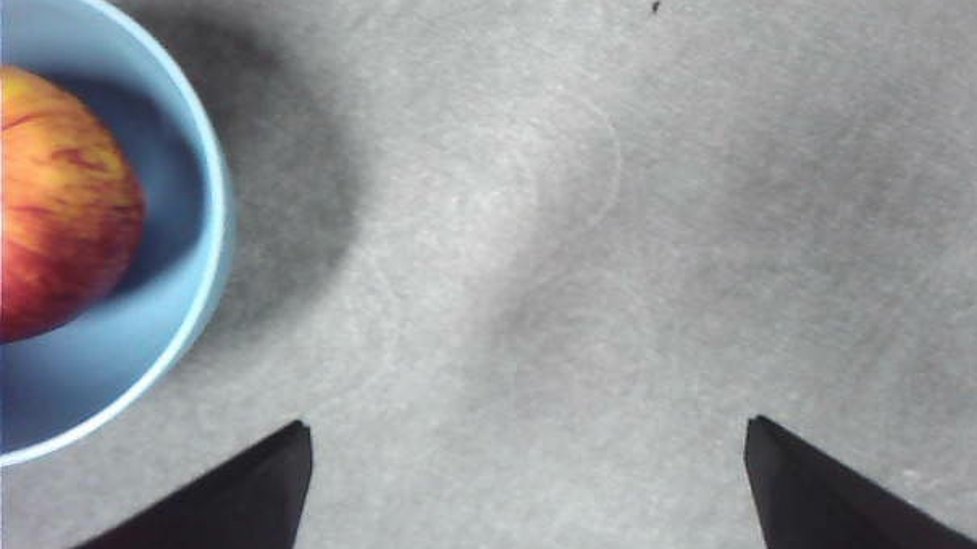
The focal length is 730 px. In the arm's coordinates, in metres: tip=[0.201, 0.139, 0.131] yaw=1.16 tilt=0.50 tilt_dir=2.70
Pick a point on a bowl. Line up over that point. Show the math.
Bowl: pixel (70, 378)
Going straight down, the gripper lands at: (523, 403)
Gap right in the image ≈ -0.124 m
Gap up in the image ≈ 0.007 m
Image right, in the arm's axes = (cos(yaw), sin(yaw)) = (cos(1.16), sin(1.16)) = (0.399, 0.917)
Image up, in the arm's axes = (-sin(yaw), cos(yaw)) = (-0.917, 0.399)
Move = gap right × image right + gap up × image up = -0.124 × (0.399, 0.917) + 0.007 × (-0.917, 0.399) = (-0.056, -0.111) m
Target = tip + move = (0.201, 0.139) + (-0.056, -0.111) = (0.145, 0.028) m
Length of the move = √((-0.056)² + (-0.111)²) = 0.124 m
Lined up already (within 0.02 m)? 0.124 ≥ 0.02, so no
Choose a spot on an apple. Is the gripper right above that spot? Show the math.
Apple: pixel (73, 196)
Going straight down, the gripper lands at: (523, 403)
Gap right in the image ≈ -0.109 m
Gap up in the image ≈ 0.051 m
Image right, in the arm's axes = (cos(yaw), sin(yaw)) = (cos(1.16), sin(1.16)) = (0.399, 0.917)
Image up, in the arm's axes = (-sin(yaw), cos(yaw)) = (-0.917, 0.399)
Move = gap right × image right + gap up × image up = -0.109 × (0.399, 0.917) + 0.051 × (-0.917, 0.399) = (-0.090, -0.080) m
Target = tip + move = (0.201, 0.139) + (-0.090, -0.080) = (0.111, 0.059) m
Length of the move = √((-0.090)² + (-0.080)²) = 0.120 m
Lined up (within 0.02 m)? 0.120 ≥ 0.02, so no
